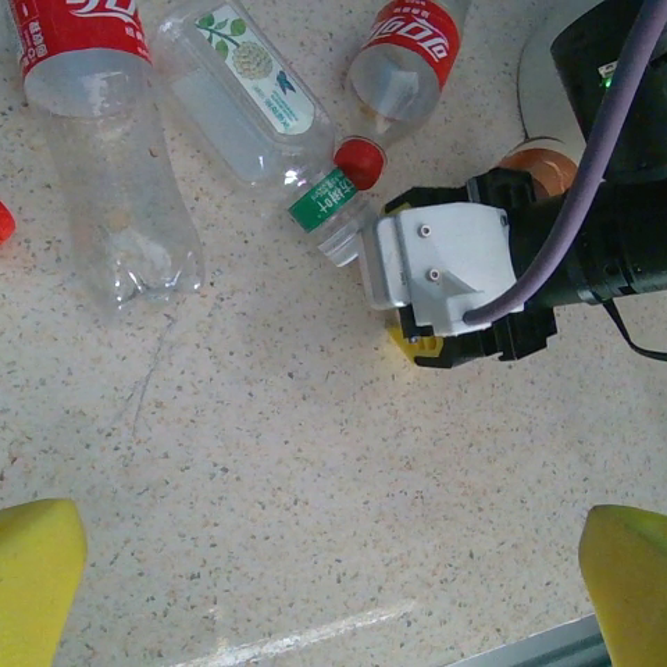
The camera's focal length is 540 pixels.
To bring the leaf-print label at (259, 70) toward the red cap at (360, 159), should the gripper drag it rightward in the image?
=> yes
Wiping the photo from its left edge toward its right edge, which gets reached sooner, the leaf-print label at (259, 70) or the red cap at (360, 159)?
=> the leaf-print label
